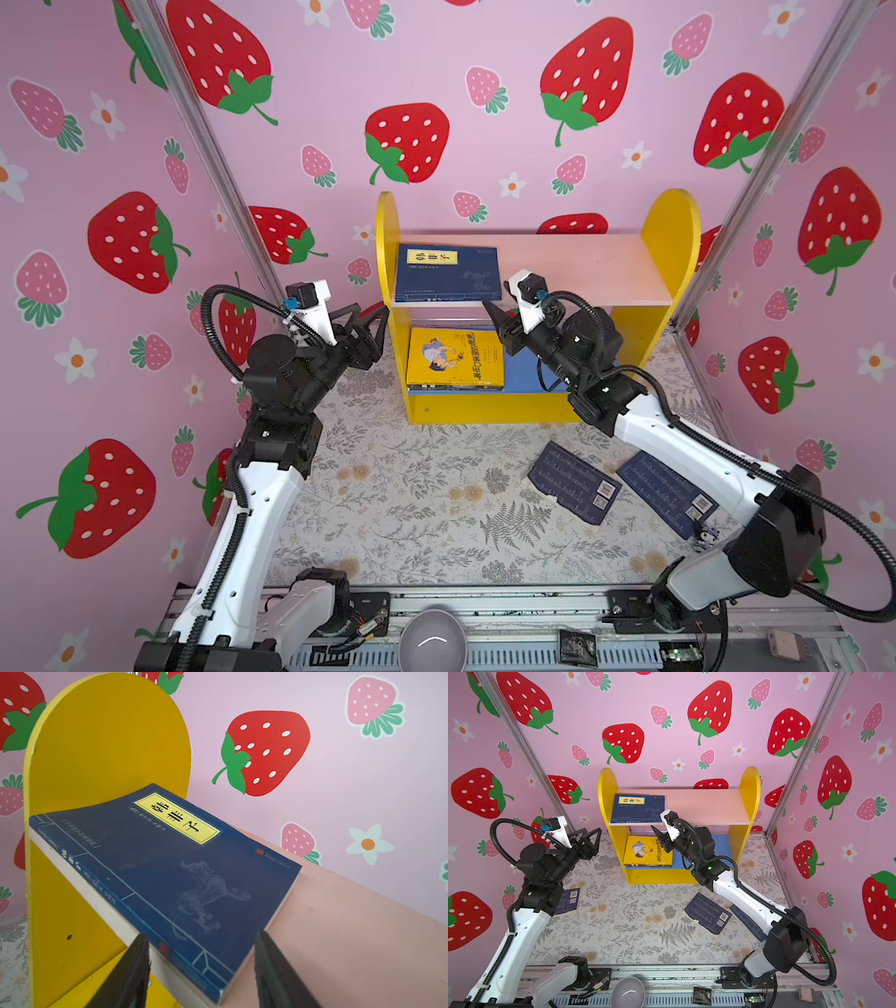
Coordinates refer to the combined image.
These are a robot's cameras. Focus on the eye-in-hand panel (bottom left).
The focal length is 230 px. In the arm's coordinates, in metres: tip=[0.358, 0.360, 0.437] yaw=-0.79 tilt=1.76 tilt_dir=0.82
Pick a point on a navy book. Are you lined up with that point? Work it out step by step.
Navy book: pixel (179, 866)
Spot straight below the gripper: (192, 972)
Offset right in the picture ≈ -0.013 m
Offset up in the picture ≈ 0.069 m
Picture right, in the arm's axes = (cos(yaw), sin(yaw)) = (cos(-0.79), sin(-0.79)) = (0.704, -0.710)
Picture up, in the arm's axes = (-sin(yaw), cos(yaw)) = (0.710, 0.704)
Move = offset right * picture right + offset up * picture up = -0.013 * (0.704, -0.710) + 0.069 * (0.710, 0.704) = (0.040, 0.058) m
New position = tip + move = (0.358, 0.360) + (0.040, 0.058) = (0.398, 0.418) m
Length of the move = sqrt(0.040^2 + 0.058^2) = 0.070 m
Lined up (within 0.02 m)? 0.070 >= 0.02, so no
